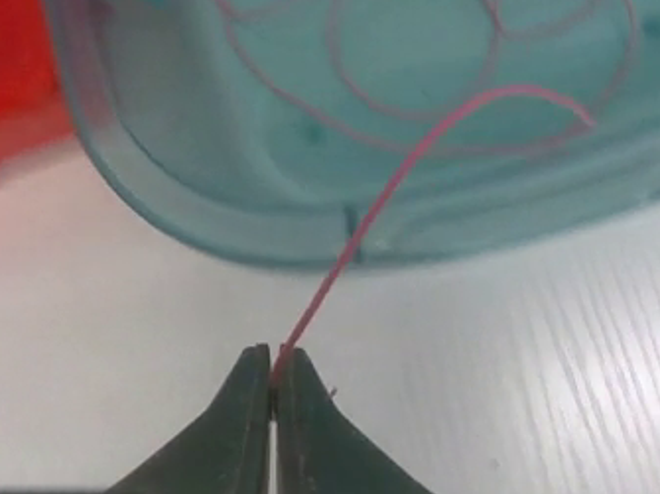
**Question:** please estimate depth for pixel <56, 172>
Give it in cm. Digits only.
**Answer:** 32.5

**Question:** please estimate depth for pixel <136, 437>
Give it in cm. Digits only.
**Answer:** 30.1

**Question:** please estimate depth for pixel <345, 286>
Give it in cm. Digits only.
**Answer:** 29.6

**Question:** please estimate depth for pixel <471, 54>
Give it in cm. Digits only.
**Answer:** 30.0

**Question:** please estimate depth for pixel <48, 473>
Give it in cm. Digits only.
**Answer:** 30.6

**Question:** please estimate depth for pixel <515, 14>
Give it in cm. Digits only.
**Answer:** 30.0

